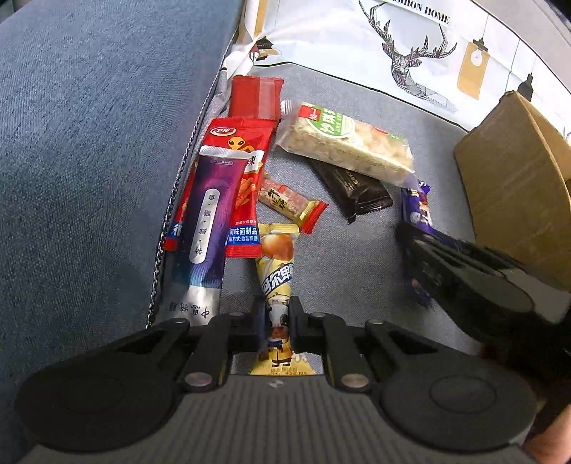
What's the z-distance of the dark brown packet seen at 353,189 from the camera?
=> 21.2 cm
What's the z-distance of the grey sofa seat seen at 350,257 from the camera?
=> 20.5 cm
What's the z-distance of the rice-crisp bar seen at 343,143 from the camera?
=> 19.1 cm
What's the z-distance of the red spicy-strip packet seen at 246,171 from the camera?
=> 19.4 cm
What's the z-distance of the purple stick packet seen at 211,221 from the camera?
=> 16.1 cm
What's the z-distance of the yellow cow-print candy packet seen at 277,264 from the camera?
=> 14.5 cm
